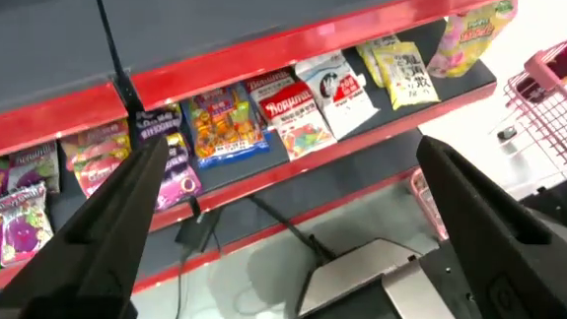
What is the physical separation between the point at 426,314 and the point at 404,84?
1.988ft

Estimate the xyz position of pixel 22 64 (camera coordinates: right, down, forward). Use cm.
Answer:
(-25.7, -9.4, 30.3)

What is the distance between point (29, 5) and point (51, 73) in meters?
0.11

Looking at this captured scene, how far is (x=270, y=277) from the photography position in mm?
1081

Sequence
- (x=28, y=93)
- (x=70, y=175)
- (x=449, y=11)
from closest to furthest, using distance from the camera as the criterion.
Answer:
(x=28, y=93) < (x=449, y=11) < (x=70, y=175)

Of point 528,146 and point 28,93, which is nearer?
point 28,93

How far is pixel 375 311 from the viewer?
30.4cm

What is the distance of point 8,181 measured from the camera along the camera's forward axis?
64.9 centimetres

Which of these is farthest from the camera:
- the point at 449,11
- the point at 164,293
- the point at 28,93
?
the point at 164,293

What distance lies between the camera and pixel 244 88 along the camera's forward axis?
2.421ft

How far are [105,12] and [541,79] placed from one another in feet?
2.44

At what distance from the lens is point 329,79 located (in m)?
0.74

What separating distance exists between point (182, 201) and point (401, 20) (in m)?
0.49

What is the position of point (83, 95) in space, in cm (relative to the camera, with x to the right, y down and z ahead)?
(-19.2, -6.2, 29.9)

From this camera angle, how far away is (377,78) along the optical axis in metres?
0.80

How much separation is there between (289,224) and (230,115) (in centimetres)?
48.1

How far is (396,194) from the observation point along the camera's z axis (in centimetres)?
119.2

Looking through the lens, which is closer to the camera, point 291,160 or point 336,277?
point 291,160

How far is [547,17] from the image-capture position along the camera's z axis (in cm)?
174.4

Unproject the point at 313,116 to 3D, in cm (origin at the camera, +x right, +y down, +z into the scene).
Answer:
(6.5, -9.4, 71.4)

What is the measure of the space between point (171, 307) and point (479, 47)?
3.751 feet

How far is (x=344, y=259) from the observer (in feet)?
3.49
